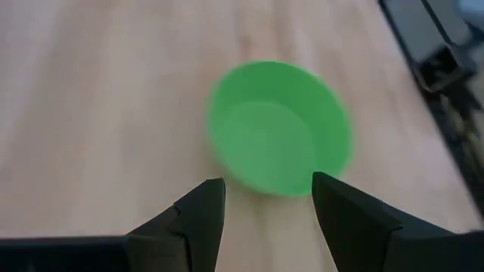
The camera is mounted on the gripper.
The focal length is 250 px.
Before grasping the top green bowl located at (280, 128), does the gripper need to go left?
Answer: No.
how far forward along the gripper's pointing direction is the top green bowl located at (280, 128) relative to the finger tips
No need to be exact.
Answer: About 14 centimeters.
